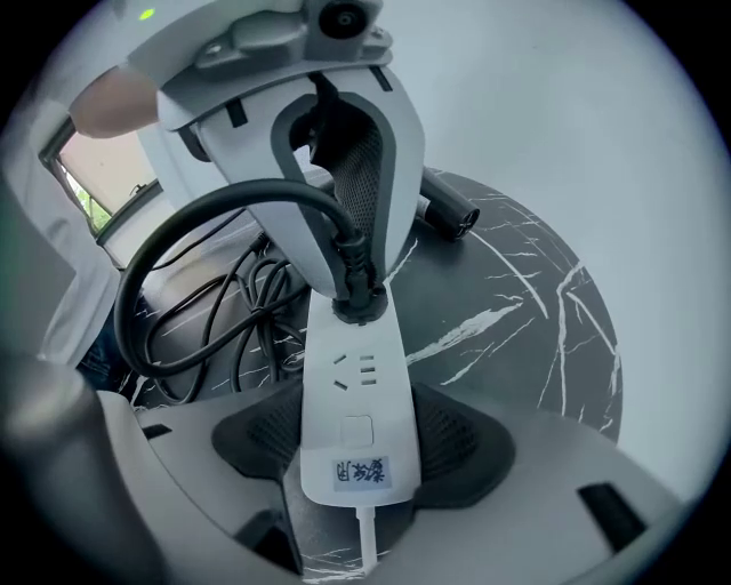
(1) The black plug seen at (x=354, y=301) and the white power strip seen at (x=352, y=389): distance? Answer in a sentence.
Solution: From the black plug seen at (x=354, y=301) to the white power strip seen at (x=352, y=389) it is 0.049 meters.
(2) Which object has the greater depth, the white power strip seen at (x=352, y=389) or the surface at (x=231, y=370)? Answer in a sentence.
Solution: When the white power strip seen at (x=352, y=389) and the surface at (x=231, y=370) are compared by camera distance, the farther is the surface at (x=231, y=370).
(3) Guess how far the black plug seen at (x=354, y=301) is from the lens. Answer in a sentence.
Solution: The depth at the black plug seen at (x=354, y=301) is 0.098 meters.
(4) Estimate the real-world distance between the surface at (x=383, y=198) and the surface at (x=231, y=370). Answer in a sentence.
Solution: The surface at (x=383, y=198) and the surface at (x=231, y=370) sit about 0.159 meters from each other.
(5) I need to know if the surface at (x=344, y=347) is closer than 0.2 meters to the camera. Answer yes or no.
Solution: Yes.
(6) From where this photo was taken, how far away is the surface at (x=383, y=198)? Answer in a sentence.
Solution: From the lens, the surface at (x=383, y=198) is about 0.075 meters away.
